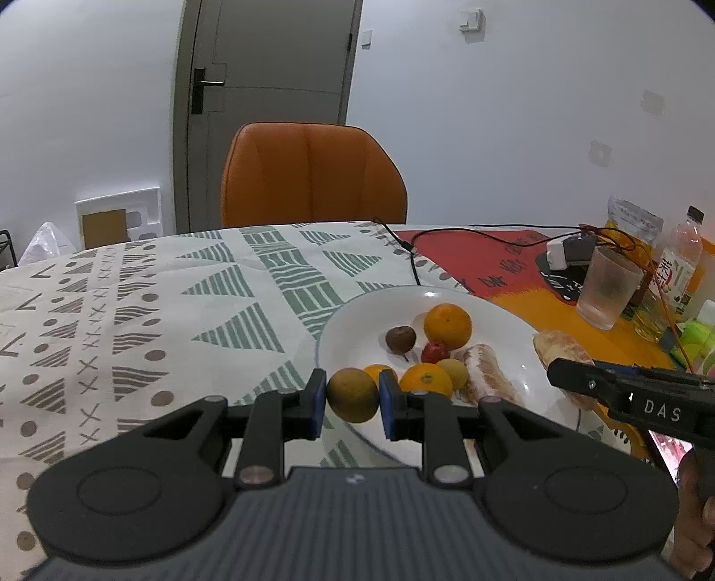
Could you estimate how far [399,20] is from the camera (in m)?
1.056

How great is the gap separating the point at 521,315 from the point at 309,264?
0.277 meters

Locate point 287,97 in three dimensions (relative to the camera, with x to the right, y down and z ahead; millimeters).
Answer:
(-333, -998, 1409)

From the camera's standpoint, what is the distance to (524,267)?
1.718ft

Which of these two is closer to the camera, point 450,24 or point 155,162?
point 450,24

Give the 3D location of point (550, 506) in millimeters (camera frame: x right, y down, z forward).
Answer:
(36, 38, 44)

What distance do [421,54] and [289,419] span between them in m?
1.380

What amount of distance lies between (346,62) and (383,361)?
173.6cm

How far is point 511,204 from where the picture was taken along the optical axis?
86.6 centimetres

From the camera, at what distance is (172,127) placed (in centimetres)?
123.0

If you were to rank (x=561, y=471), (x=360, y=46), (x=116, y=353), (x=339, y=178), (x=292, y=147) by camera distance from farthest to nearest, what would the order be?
1. (x=360, y=46)
2. (x=339, y=178)
3. (x=292, y=147)
4. (x=116, y=353)
5. (x=561, y=471)

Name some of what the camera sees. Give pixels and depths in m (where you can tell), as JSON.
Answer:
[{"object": "small red fruit", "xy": [435, 352], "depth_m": 0.261}, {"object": "orange chair", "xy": [312, 174], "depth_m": 0.769}, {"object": "round green-brown fruit", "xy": [352, 395], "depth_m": 0.126}, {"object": "white plate", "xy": [505, 326], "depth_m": 0.292}, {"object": "bottle", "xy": [679, 264]}, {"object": "dark brown fruit", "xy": [401, 339], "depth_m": 0.272}]

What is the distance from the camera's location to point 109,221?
48.80 inches

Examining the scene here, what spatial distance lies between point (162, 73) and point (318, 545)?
67.34 inches

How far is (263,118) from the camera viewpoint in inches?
55.82

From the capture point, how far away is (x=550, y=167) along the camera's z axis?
0.716 metres

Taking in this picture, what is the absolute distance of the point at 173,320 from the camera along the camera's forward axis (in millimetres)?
277

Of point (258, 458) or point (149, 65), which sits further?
point (149, 65)
